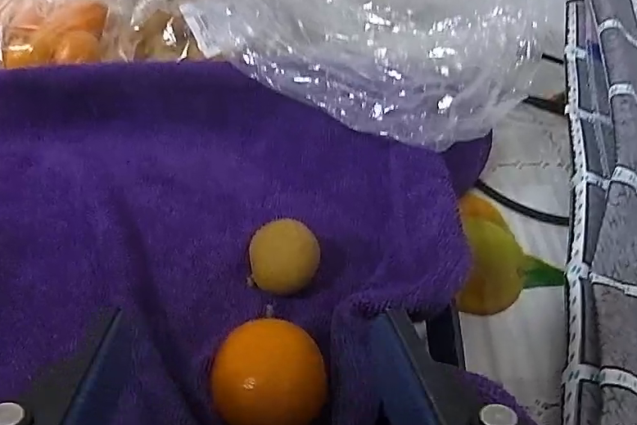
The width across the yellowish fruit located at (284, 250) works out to 2.3 centimetres.
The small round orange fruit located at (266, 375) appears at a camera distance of 12.2 centimetres.
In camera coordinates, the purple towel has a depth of 21.6 centimetres.
